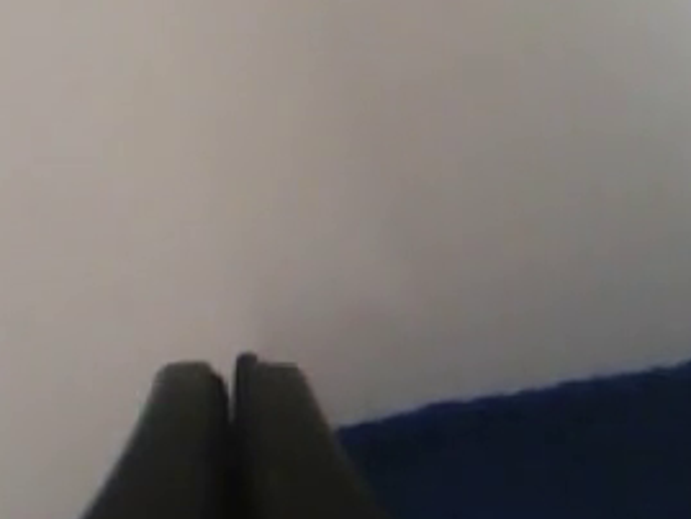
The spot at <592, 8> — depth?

20.8 cm or so.

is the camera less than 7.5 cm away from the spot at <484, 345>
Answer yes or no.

No

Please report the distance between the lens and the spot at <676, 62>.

Its depth is about 20.7 cm.

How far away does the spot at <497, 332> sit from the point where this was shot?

Estimated at 18.4 cm.

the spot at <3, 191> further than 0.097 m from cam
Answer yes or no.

Yes

